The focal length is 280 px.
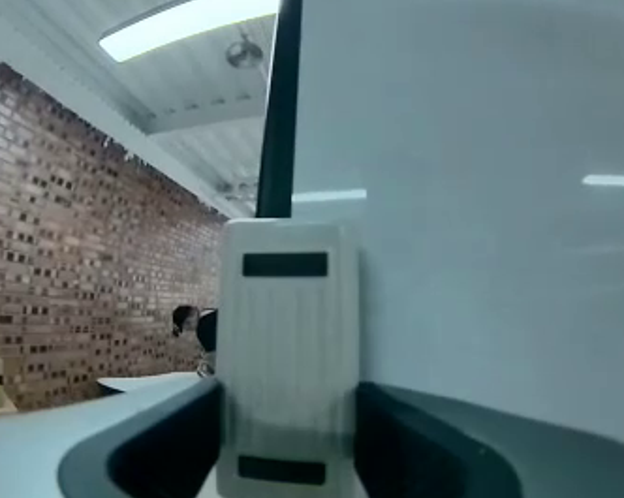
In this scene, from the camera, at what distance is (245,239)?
9.4 cm

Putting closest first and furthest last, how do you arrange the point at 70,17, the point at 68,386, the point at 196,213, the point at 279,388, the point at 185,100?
1. the point at 279,388
2. the point at 70,17
3. the point at 68,386
4. the point at 185,100
5. the point at 196,213

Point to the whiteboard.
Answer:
[576, 226]

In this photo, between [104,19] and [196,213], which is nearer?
[104,19]

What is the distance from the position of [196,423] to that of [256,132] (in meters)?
2.927

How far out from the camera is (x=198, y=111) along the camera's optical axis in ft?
7.402

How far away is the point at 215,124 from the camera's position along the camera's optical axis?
7.359 feet

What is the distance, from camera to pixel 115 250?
202.0 cm

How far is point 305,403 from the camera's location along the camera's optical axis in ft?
0.294

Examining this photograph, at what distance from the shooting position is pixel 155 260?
2524 millimetres

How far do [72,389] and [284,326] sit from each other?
2.435 metres

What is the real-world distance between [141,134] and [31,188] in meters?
1.209

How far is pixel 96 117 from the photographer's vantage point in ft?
5.593

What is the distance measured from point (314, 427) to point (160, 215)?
296.1 centimetres

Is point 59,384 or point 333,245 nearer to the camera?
point 333,245

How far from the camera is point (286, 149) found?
0.471 feet

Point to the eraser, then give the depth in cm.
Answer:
[290,359], 9.1 cm

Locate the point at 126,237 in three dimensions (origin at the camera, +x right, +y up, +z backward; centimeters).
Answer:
(-158.4, 8.5, -214.4)

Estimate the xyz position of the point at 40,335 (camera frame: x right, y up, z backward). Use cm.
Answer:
(-172.1, -58.6, -132.9)
